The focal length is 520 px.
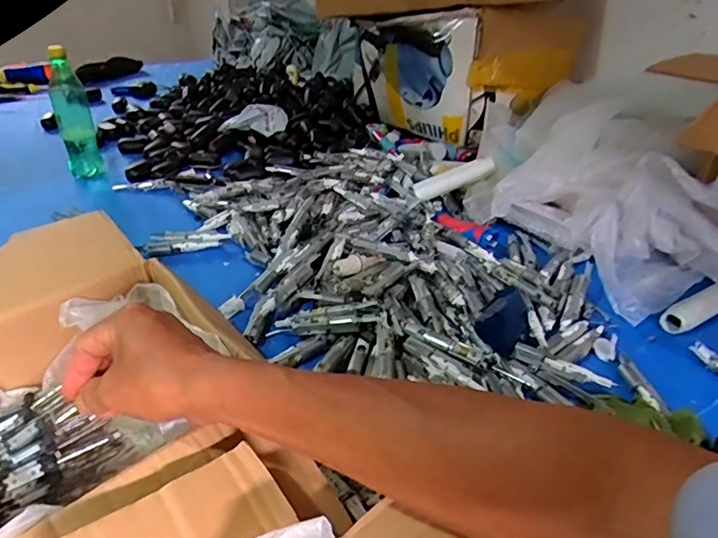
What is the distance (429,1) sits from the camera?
1016 millimetres

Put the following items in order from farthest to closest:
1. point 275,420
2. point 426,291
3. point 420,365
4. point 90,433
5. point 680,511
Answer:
point 426,291
point 420,365
point 90,433
point 275,420
point 680,511

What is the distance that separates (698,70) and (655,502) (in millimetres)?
644

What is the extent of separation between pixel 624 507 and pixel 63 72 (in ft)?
3.44

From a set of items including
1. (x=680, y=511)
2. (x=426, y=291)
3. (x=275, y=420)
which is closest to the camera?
(x=680, y=511)

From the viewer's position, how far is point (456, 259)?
2.510 ft

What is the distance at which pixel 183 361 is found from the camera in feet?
1.08

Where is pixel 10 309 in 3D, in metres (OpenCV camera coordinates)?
(-0.333, 0.039, 0.492)

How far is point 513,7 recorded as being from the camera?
39.42 inches

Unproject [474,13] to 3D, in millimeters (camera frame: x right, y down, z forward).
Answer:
(212, -470, 979)

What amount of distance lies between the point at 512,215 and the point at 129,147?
81.6 cm

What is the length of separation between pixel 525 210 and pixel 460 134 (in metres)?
0.31

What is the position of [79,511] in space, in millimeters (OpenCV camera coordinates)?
(-172, 150, 316)

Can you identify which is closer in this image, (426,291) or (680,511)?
(680,511)

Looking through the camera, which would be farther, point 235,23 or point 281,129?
point 235,23

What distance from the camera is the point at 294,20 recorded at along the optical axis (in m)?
1.55

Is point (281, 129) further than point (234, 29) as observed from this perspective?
No

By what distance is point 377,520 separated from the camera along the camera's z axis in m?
0.31

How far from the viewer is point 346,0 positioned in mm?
1122

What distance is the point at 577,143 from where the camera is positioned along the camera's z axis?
774 mm

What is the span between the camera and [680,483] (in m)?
0.22

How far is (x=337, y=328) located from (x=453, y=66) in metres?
0.65

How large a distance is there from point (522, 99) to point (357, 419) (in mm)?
982
